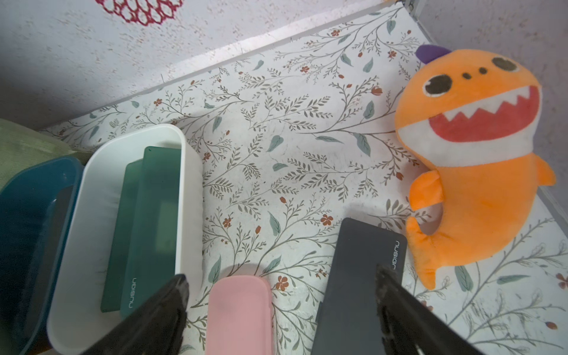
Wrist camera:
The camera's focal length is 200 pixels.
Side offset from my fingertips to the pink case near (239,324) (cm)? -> 5.0 centimeters to the left
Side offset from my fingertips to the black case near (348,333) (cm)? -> 6.5 centimeters to the right
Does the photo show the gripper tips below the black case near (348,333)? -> no
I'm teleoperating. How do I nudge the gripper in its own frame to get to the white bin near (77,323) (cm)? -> 23.5 centimeters to the left, then 15.7 centimeters down, then 6.7 centimeters forward
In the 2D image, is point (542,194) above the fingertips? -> yes
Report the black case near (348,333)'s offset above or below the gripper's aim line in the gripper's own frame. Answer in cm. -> 13.4 centimeters down
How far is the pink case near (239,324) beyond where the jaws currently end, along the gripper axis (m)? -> 0.072 meters
